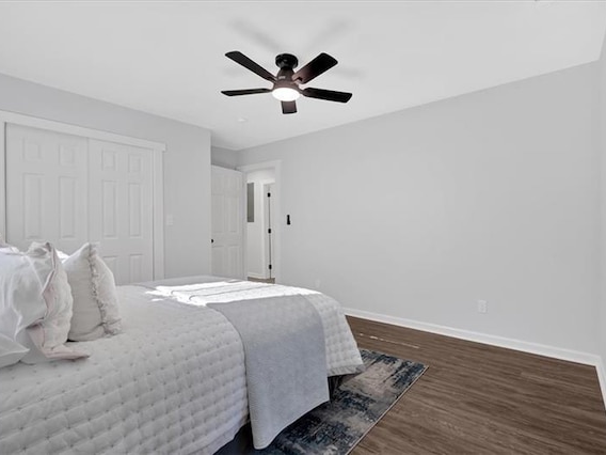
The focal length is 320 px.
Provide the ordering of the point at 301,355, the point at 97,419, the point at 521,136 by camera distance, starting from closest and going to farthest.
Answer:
the point at 97,419 < the point at 301,355 < the point at 521,136

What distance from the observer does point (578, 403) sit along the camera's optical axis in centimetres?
195

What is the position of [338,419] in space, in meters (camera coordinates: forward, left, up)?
(1.86, -0.21, -1.12)

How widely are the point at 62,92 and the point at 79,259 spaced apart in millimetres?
2595

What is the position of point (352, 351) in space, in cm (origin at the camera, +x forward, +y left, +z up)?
(205, -32, -80)

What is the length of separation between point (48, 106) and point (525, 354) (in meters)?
4.90

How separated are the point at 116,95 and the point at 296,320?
9.75ft

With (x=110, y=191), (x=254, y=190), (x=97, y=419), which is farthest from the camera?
(x=254, y=190)

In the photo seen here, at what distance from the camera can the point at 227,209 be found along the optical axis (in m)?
5.19

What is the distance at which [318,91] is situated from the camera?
2.42 m

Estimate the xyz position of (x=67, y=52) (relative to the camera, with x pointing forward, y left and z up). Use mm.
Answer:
(2514, 1777, 1324)

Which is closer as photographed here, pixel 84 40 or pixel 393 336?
pixel 84 40

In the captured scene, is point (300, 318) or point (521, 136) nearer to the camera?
point (300, 318)

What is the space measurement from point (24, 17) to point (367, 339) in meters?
3.61

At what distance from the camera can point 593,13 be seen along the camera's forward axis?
193 centimetres

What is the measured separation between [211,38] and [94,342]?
2.04 m

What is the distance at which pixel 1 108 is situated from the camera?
2865 mm

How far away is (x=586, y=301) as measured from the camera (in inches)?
98.8

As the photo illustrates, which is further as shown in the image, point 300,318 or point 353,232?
point 353,232

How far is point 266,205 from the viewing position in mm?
7075

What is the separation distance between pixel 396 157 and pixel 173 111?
2.61m

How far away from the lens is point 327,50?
7.87 feet

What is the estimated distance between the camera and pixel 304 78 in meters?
2.36
